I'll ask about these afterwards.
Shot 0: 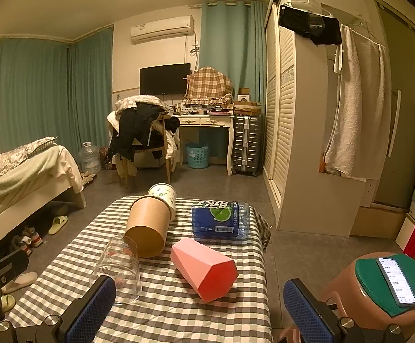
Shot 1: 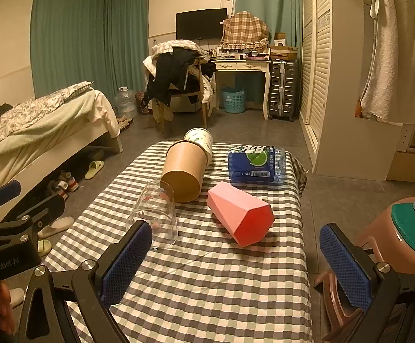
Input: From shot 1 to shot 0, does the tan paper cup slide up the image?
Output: No.
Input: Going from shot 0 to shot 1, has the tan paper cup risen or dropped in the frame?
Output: Risen.
